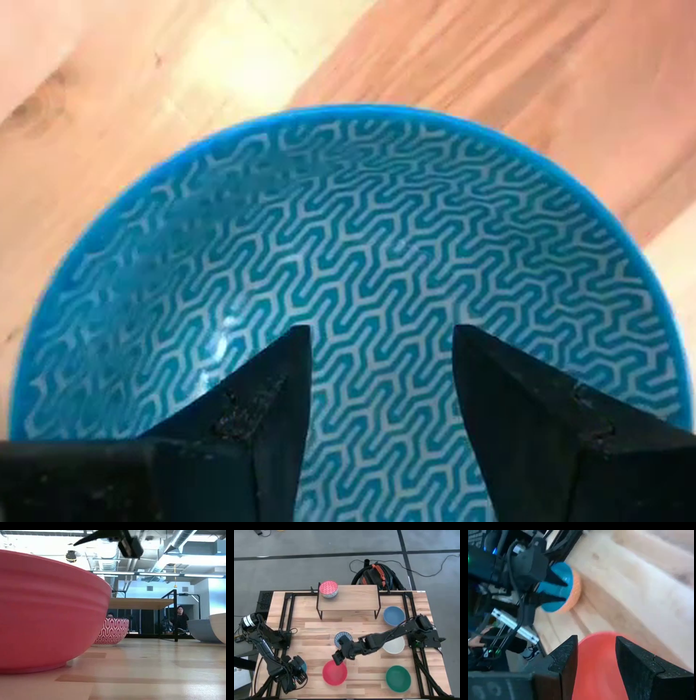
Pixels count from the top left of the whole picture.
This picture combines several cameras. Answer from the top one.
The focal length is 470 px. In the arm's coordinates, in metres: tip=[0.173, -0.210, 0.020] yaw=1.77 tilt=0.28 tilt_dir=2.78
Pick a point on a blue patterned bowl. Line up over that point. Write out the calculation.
Blue patterned bowl: pixel (351, 276)
Where the gripper would land: (356, 315)
Offset right in the image: about -0.002 m
Offset up in the image: about 0.013 m
Image right, in the arm's axes = (cos(yaw), sin(yaw)) = (cos(1.77), sin(1.77)) = (-0.198, 0.980)
Image up, in the arm's axes = (-sin(yaw), cos(yaw)) = (-0.980, -0.198)
Move = offset right * image right + offset up * image up = -0.002 * (-0.198, 0.980) + 0.013 * (-0.980, -0.198) = (-0.012, -0.005) m
Target = tip + move = (0.173, -0.210) + (-0.012, -0.005) = (0.161, -0.215) m
Length of the move = sqrt((-0.012)^2 + (-0.005)^2) = 0.013 m
Lined up already (within 0.02 m)? 0.013 < 0.02, so yes
